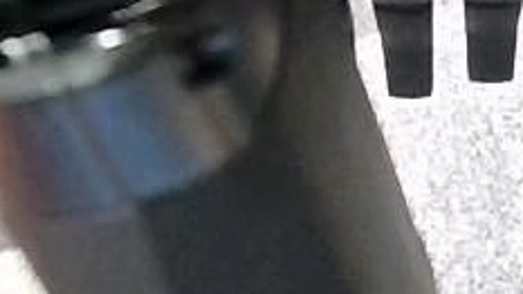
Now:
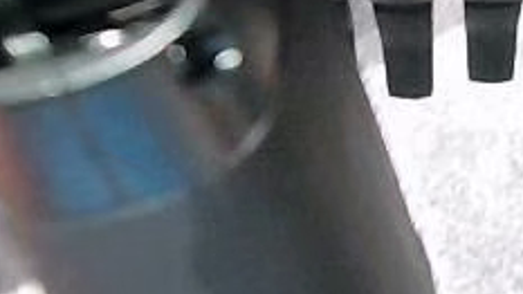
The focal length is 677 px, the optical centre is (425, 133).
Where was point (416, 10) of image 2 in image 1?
on the gripper
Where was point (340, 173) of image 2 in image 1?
on the gripper
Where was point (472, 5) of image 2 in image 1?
on the gripper
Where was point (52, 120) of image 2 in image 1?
on the gripper
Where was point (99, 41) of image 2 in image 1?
on the gripper
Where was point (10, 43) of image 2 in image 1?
on the gripper
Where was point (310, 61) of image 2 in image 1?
on the gripper
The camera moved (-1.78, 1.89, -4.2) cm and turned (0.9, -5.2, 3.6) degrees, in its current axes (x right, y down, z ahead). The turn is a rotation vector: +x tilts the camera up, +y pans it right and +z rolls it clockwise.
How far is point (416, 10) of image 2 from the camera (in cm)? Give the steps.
Same point in image 1: it moves with the camera, so can't triangulate
Depth ≈ 14.8 cm
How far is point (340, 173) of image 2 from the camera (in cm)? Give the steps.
Same point in image 1: it moves with the camera, so can't triangulate
Depth ≈ 7.3 cm
